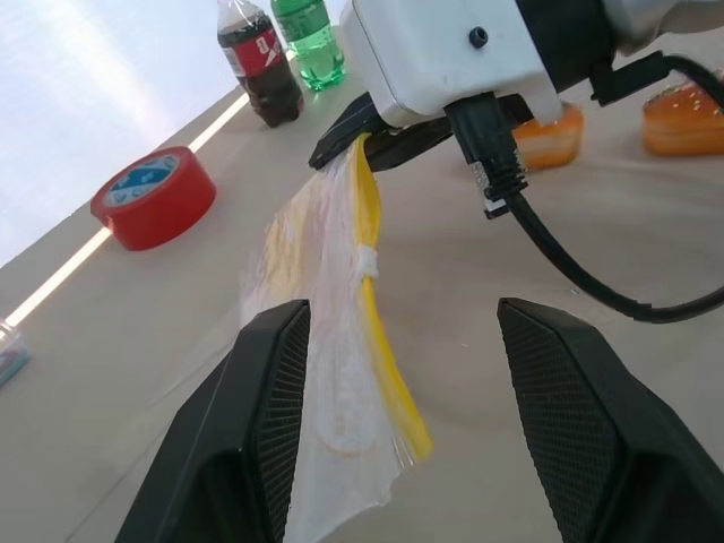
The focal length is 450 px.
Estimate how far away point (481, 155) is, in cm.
13.0
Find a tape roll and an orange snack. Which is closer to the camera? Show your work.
Tape roll: at (160, 197), depth ≈ 39.2 cm
Orange snack: at (682, 119), depth ≈ 24.7 cm
Depths: 24.7 < 39.2
Closer to the camera: orange snack
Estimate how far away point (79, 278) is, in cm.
41.9
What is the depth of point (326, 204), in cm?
19.5
